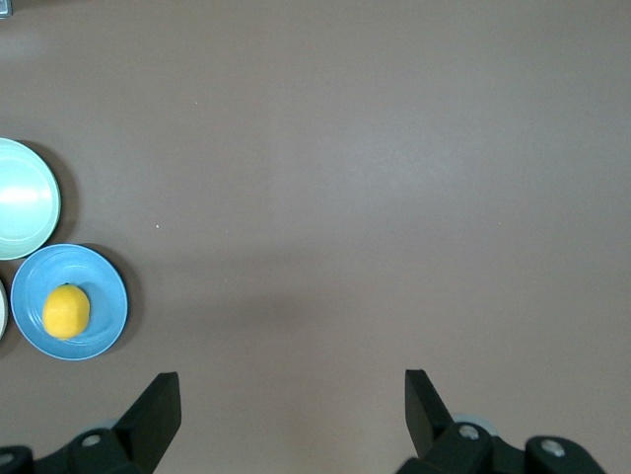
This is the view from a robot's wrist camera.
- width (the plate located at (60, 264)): 7.7 in
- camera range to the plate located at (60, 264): 25.2 in
